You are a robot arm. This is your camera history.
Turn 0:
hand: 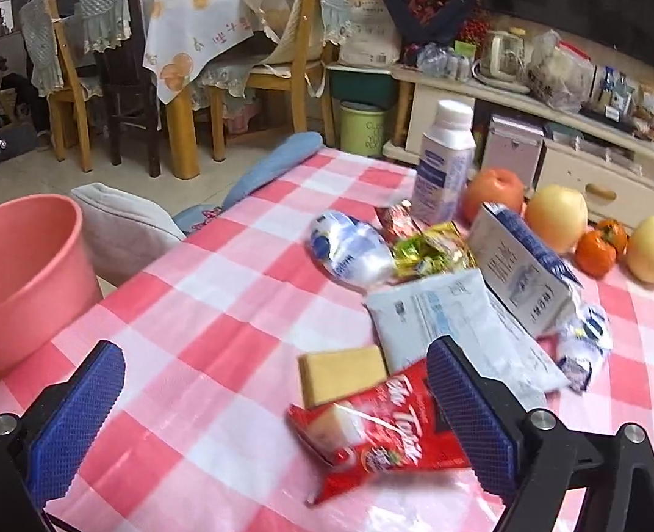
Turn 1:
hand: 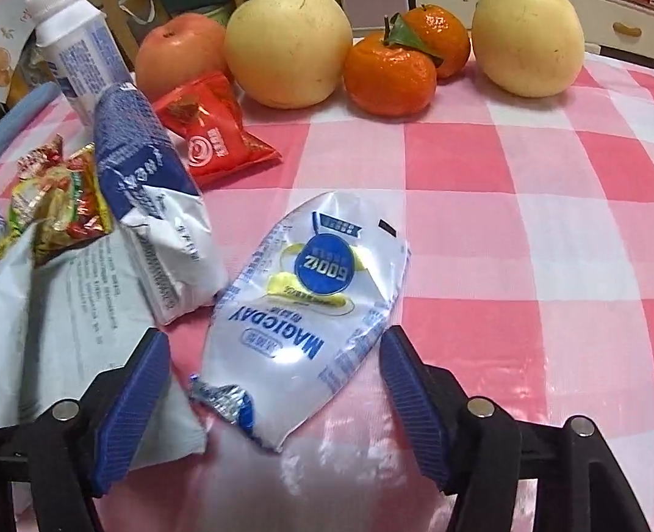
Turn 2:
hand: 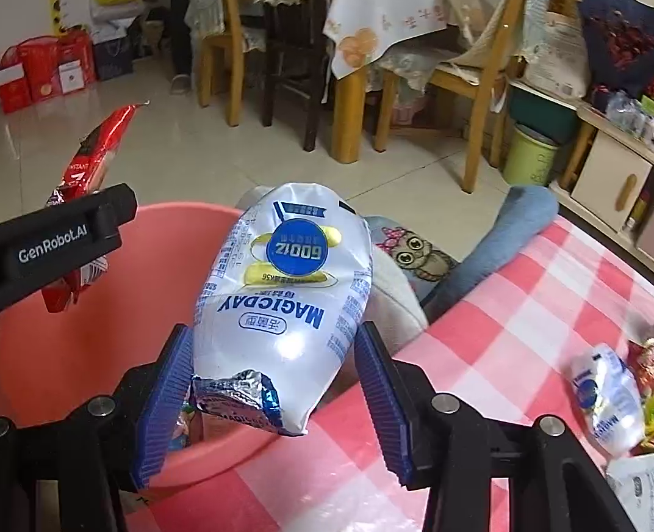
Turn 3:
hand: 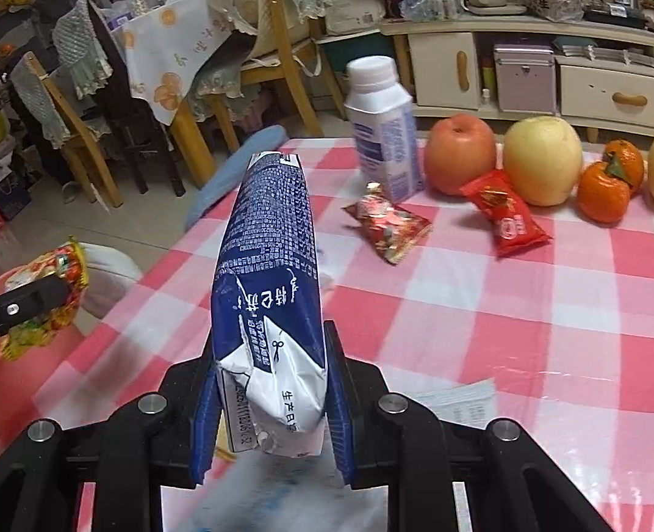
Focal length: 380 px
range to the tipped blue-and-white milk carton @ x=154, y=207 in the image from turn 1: 10.8 centimetres.
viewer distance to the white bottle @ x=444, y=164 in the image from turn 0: 36.8 centimetres.
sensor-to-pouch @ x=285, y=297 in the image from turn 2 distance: 11.5 centimetres.
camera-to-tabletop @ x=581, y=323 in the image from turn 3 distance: 21.3 centimetres.
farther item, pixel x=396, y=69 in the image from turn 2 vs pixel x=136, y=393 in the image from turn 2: Pixel x=396, y=69 in the image from turn 2.
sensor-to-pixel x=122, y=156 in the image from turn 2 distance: 136.6 centimetres.
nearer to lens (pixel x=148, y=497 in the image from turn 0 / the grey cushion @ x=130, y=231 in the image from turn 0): Pixel x=148, y=497 in the image from turn 0.
